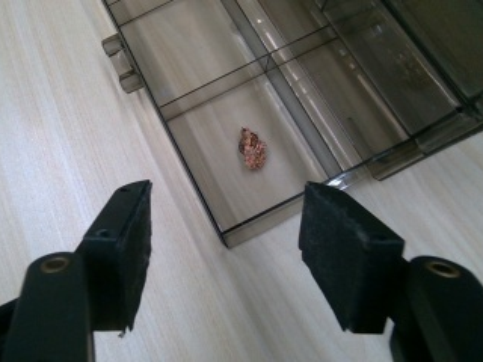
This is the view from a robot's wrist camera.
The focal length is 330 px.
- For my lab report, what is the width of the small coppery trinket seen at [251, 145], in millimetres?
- ~14 mm
